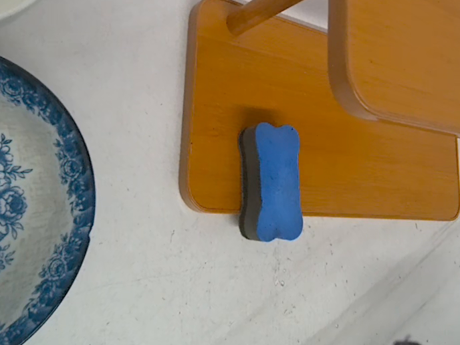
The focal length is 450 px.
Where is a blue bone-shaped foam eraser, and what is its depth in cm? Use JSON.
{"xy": [269, 146], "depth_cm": 28.7}
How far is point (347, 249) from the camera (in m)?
0.362
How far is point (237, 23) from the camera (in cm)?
30.1
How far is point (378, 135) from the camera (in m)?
0.390
